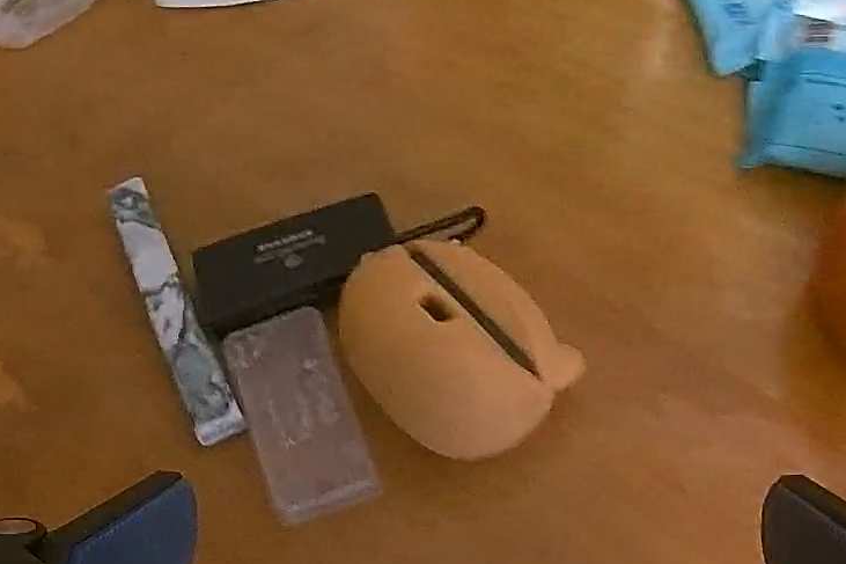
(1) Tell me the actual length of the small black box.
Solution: 7.0 cm
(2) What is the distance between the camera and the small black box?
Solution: 28.5 cm
